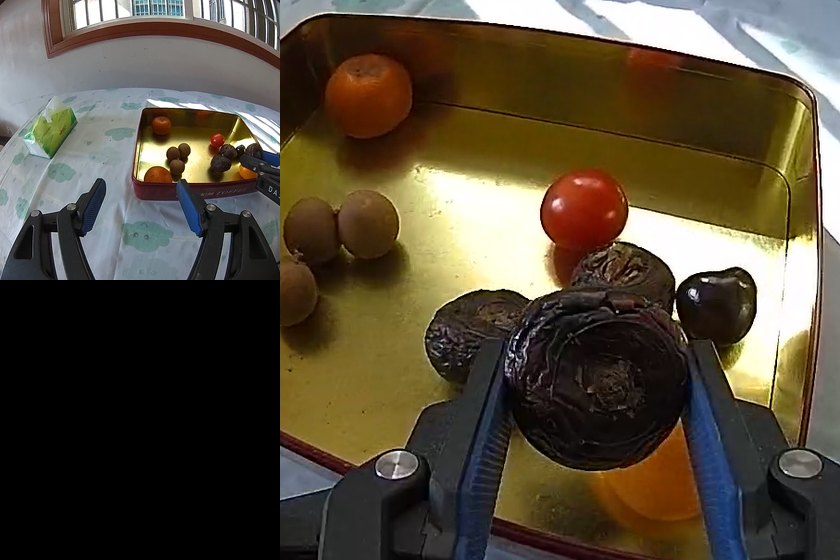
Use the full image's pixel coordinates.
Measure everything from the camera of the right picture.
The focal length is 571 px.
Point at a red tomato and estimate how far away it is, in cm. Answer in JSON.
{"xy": [583, 208], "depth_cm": 19.5}
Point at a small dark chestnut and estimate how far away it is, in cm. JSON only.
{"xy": [717, 302], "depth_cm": 17.4}
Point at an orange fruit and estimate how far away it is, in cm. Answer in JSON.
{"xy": [656, 481], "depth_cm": 13.3}
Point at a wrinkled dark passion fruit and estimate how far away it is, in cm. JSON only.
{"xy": [598, 386], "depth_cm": 10.5}
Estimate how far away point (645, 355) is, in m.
0.11
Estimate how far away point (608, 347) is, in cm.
10.8
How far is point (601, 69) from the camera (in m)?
0.23
